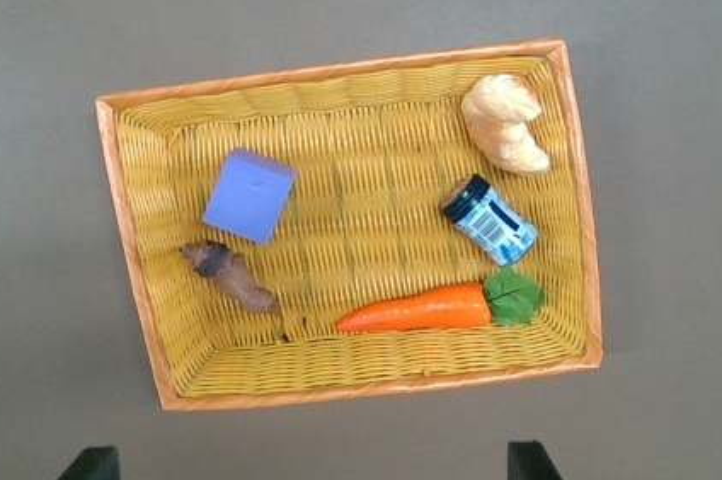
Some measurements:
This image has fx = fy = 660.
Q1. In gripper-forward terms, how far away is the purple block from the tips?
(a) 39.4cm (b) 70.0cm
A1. (a) 39.4cm

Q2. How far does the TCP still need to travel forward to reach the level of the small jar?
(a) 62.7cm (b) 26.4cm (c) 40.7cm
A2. (c) 40.7cm

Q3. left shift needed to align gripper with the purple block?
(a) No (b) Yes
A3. (b) Yes

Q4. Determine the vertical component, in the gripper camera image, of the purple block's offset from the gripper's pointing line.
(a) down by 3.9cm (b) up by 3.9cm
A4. (b) up by 3.9cm

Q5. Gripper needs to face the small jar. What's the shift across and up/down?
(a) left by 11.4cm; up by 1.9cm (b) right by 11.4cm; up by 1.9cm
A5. (b) right by 11.4cm; up by 1.9cm

